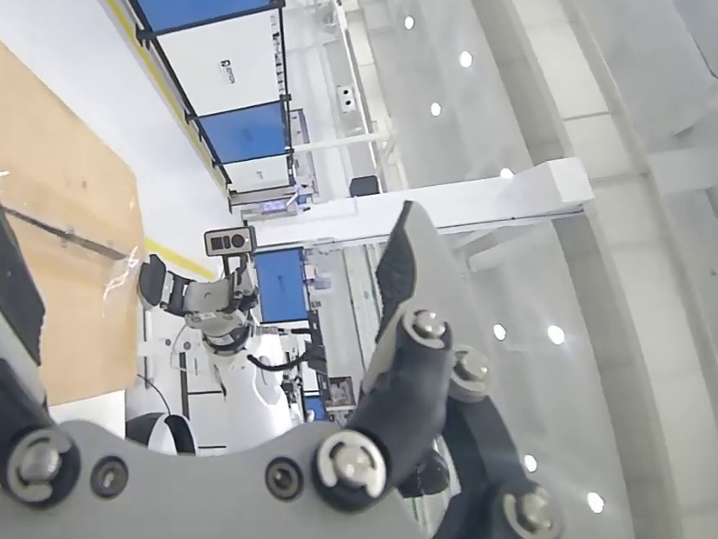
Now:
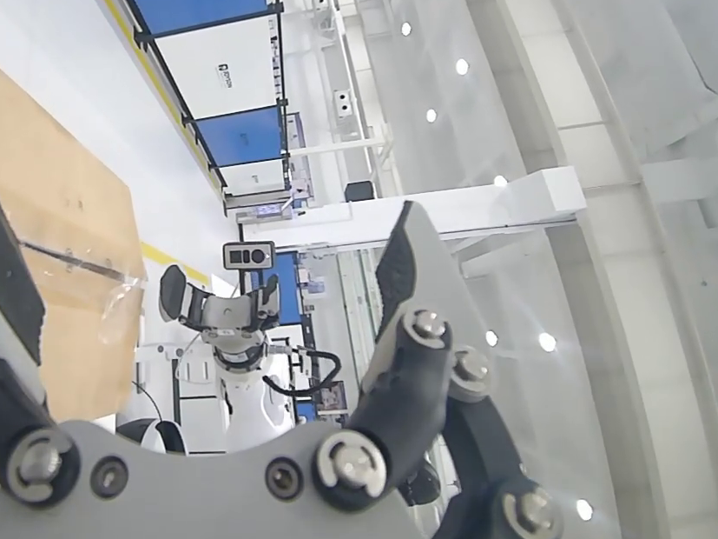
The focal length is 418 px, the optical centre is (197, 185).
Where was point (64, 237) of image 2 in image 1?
[67, 215]
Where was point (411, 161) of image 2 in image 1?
[416, 154]
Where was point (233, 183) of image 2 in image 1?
[237, 180]
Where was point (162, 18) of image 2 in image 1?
[164, 15]
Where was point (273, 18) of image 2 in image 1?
[275, 14]
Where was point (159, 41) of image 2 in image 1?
[161, 38]
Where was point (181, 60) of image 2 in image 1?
[183, 57]
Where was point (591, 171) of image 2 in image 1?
[598, 162]
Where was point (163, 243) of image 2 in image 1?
[168, 241]
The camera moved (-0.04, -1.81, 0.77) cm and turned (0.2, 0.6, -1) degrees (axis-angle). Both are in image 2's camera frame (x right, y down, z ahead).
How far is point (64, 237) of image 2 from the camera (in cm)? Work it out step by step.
Same point in image 1: (67, 215)
Lens distortion: small
With the camera's turn undone = (67, 215) rotated by (-0.2, -0.6, 1) degrees = (62, 214)
Parallax in y = 214 - 237 = -23 px
Pixels from centre = 214 - 185 = 29 px
Depth = (focal length · move down - pixels from centre · move ahead) / parallax = (418 · (-1.81) - 29 · 0.77) / (-23) = (-756.58 - 22.33) / (-23) = -778.91 / (-23) = 33.9 cm
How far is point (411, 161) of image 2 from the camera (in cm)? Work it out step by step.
Same point in image 1: (416, 154)
Lens distortion: small
With the camera's turn undone = (416, 154) rotated by (-0.2, -0.6, 1) degrees = (411, 159)
Parallax in y = 159 - 161 = -2 px, too small to triangulate
Depth by eye ≈ 623.7 cm
